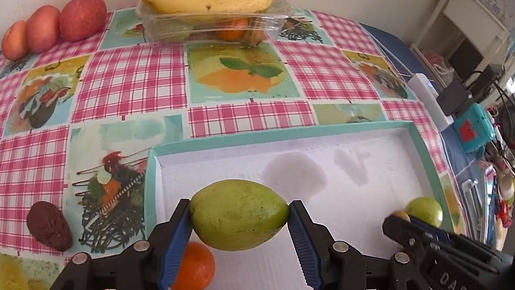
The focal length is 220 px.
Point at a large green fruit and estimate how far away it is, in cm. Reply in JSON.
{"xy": [233, 214], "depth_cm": 9.3}
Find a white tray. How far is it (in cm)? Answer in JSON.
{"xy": [377, 166], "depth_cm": 19.7}
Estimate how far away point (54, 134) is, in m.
0.16
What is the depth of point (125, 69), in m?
0.21
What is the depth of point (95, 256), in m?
0.12
